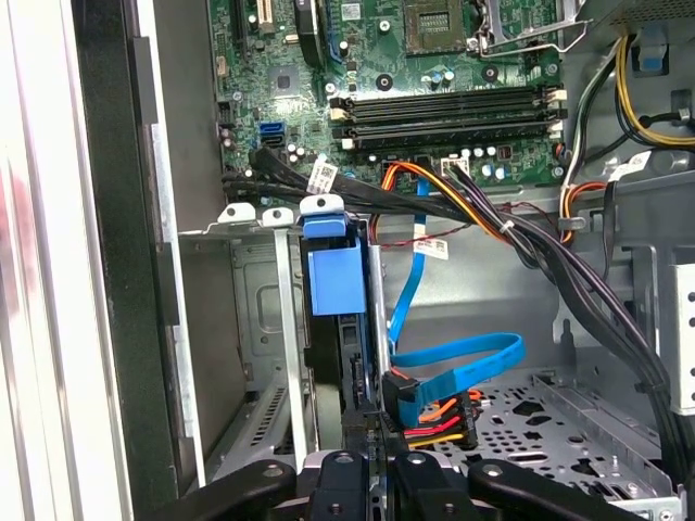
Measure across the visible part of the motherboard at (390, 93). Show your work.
Physical size: about 23.9 cm
Edge pixels: (216, 93), (563, 93)
Apparent size = 563 - 216 = 347 px
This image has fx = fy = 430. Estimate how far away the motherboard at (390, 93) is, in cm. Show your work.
Distance from the camera = focal length * physical size / apparent size = 430 * 23.9 / 347 = 29.6 cm
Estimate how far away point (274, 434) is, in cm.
23.6
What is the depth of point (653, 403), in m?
0.20
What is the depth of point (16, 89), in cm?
32.8
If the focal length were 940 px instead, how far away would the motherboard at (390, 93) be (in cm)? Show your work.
Distance from the camera = focal length * physical size / apparent size = 940 * 23.9 / 347 = 64.7 cm
